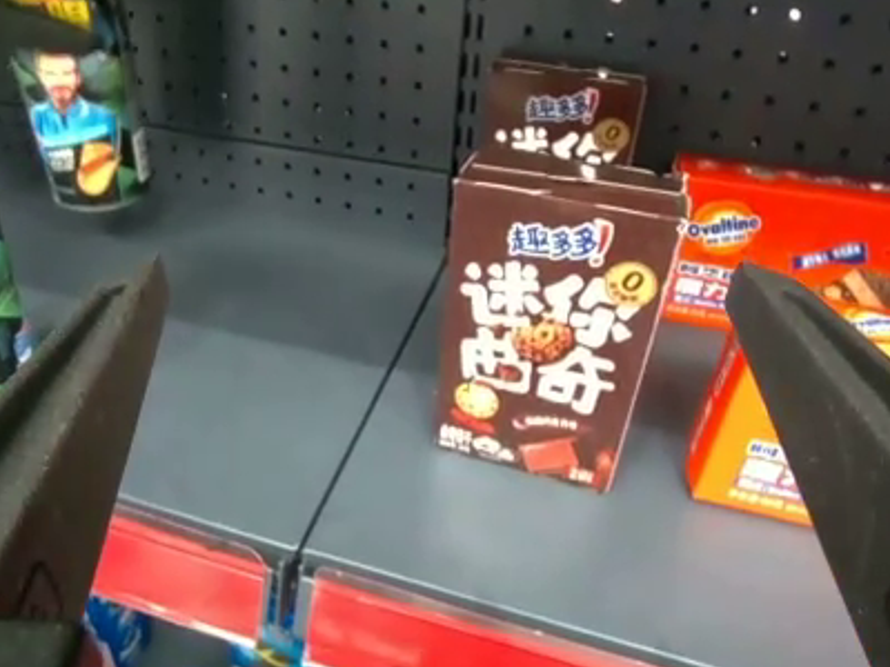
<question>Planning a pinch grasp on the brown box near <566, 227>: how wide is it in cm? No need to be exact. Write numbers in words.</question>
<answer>Nine centimetres</answer>
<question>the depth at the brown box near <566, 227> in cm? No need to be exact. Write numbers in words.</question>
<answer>Twenty-eight centimetres</answer>
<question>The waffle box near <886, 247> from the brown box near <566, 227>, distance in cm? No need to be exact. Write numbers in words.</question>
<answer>Twenty-four centimetres</answer>
